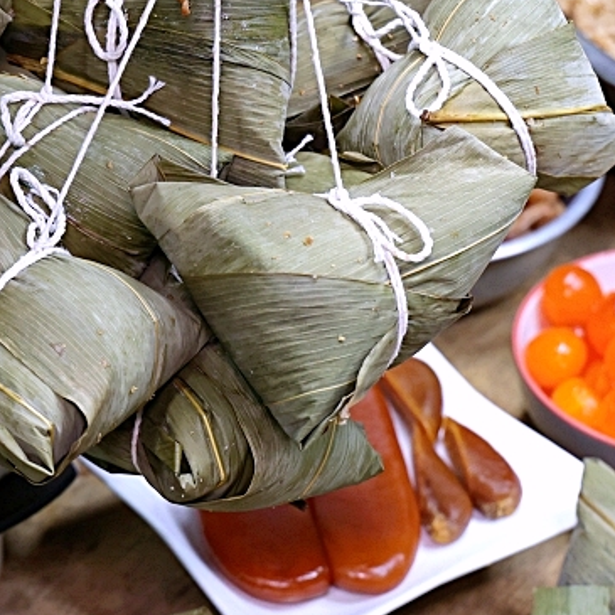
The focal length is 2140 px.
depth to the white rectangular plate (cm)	80
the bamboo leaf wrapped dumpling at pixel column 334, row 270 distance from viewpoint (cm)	62
